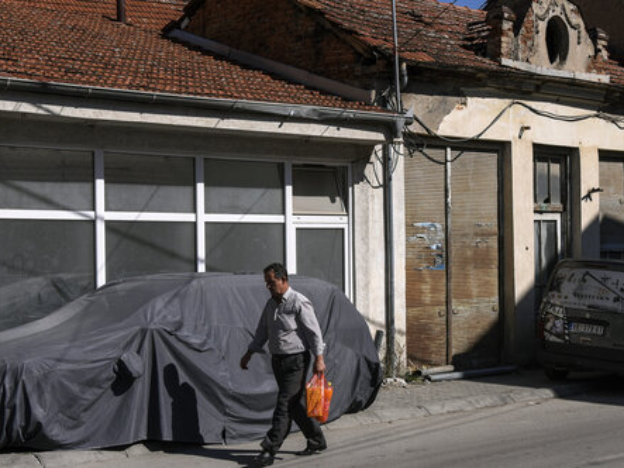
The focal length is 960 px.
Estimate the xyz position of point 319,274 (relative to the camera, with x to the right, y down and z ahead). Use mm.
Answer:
(104, 589, 14064)

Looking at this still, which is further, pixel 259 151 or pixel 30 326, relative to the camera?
pixel 259 151

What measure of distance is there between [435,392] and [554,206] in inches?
231

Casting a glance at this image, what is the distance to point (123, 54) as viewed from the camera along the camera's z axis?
14.1 metres

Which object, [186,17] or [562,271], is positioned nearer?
[562,271]

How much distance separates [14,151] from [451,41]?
835cm

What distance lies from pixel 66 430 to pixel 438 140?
27.2 ft

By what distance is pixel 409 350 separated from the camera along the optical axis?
14780 millimetres

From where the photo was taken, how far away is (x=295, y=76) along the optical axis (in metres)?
15.6

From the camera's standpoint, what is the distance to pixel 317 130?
43.4 feet

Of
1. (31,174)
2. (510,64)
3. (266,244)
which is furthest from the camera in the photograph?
(510,64)

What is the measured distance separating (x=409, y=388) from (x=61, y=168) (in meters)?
5.65

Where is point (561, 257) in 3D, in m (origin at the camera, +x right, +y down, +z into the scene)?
(4.64, 0.43, 17.75)

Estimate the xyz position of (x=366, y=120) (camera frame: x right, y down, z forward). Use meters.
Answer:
(0.79, -1.63, 13.74)

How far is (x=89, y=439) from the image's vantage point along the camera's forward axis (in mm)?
9024

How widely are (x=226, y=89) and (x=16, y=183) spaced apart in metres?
3.15

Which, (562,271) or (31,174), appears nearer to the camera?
(31,174)

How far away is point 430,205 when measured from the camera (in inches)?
597

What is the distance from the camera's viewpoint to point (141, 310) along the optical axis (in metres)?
9.62

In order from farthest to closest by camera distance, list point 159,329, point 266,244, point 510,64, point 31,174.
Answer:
point 510,64 → point 266,244 → point 31,174 → point 159,329

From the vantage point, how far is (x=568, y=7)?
57.5ft

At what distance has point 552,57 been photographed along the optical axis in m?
17.5

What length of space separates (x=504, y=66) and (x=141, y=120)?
7.18 meters
